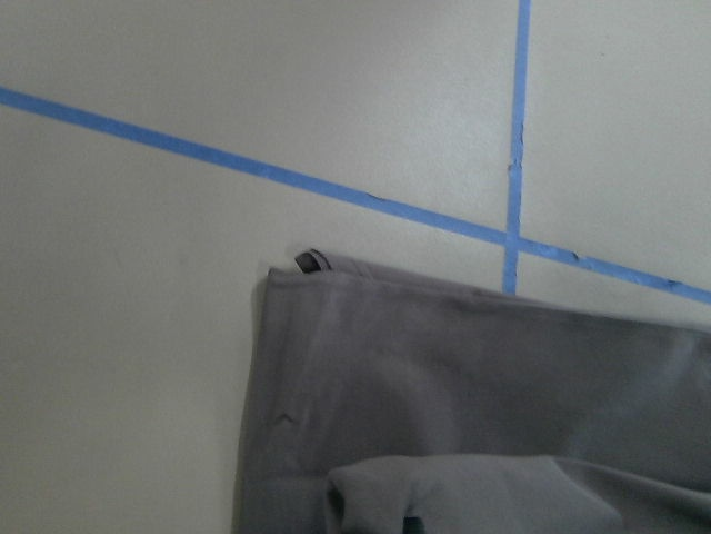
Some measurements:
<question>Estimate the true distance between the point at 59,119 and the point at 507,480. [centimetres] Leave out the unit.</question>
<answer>30.3</answer>
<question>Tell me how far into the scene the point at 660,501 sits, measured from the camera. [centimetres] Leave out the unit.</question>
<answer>30.5</answer>
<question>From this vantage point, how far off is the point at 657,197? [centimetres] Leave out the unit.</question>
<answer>38.7</answer>
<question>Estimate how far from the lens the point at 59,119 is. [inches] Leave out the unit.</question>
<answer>11.2</answer>
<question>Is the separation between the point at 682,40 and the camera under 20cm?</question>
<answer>no</answer>
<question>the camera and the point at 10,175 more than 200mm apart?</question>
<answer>yes</answer>
